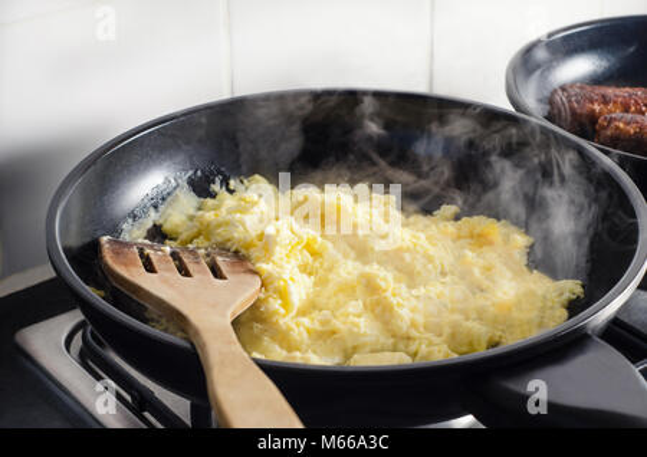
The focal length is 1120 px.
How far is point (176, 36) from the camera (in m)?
0.573
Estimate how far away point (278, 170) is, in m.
0.599
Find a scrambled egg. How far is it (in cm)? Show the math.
Pixel: (371, 278)
Opposite edges: (170, 243), (567, 312)
Span in pixels = √((567 − 170)² + (312 − 243)²) = 403 px
True span ≈ 18.3 cm
Depth = focal length × true span ÷ span in pixels = 1120 × 18.3 ÷ 403 = 50.9 cm
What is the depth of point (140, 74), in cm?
56.8
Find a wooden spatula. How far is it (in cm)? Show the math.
Pixel: (204, 321)
Opposite edges: (109, 237), (283, 427)
Span in pixels = √((283 − 109)² + (427 − 237)²) = 258 px
True span ≈ 10.3 cm
Depth = focal length × true span ÷ span in pixels = 1120 × 10.3 ÷ 258 = 44.7 cm
